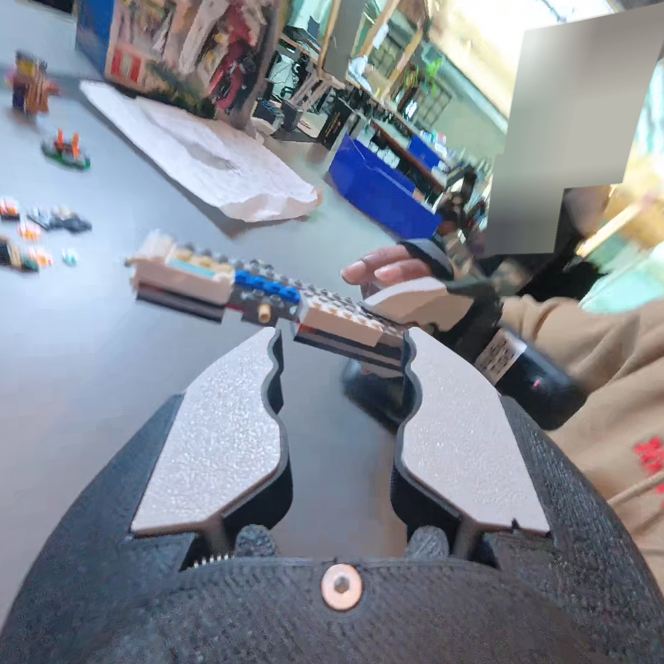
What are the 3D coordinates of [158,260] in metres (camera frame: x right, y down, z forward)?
(-0.063, -0.025, 0.128)

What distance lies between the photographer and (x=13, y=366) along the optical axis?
16.8 cm

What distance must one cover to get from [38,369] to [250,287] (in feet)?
0.383

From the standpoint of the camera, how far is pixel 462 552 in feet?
0.204

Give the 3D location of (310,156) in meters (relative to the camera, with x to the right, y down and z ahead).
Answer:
(-0.056, -0.469, 0.955)

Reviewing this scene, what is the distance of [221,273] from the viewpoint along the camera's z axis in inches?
5.54

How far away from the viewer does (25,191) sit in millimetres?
250

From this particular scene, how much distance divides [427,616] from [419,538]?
1.3cm

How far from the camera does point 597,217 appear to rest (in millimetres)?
1053

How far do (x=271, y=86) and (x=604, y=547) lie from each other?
3.331 feet

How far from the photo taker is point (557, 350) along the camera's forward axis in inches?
14.51

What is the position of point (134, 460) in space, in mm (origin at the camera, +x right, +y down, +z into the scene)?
(-42, 28, 73)

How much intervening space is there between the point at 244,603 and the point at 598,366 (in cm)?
39.5

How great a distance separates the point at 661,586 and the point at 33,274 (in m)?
0.397

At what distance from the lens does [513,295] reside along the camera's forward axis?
3.706 ft

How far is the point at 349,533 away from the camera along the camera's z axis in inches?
8.20

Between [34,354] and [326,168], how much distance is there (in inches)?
37.13

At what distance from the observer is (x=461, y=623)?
4.3 centimetres
